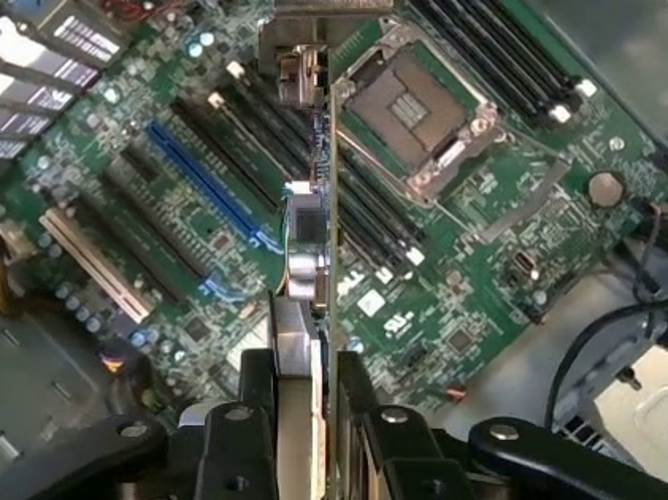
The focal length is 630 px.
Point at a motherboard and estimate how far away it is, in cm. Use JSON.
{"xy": [494, 173], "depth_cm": 36.6}
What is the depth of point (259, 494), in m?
0.081
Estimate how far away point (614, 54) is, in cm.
33.0
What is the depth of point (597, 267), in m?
0.371
